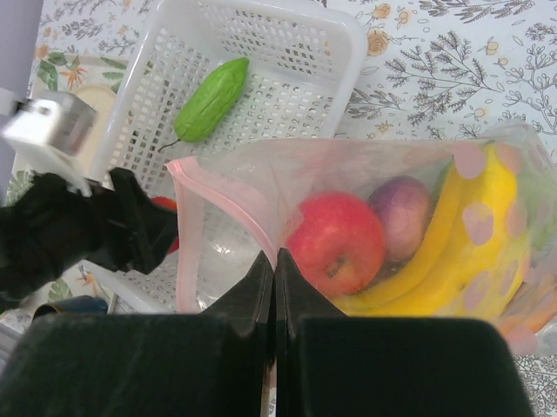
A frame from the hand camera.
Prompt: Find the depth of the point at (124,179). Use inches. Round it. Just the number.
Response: 10

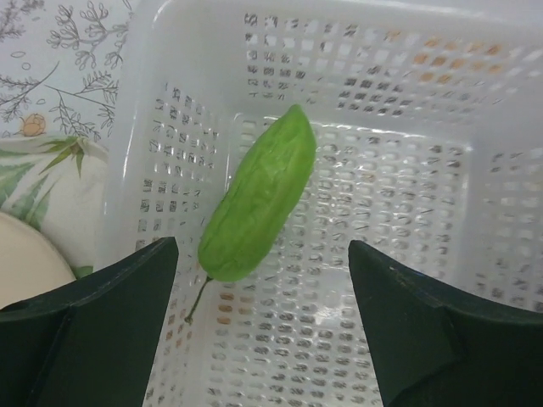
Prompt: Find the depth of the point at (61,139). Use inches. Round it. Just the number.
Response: 10

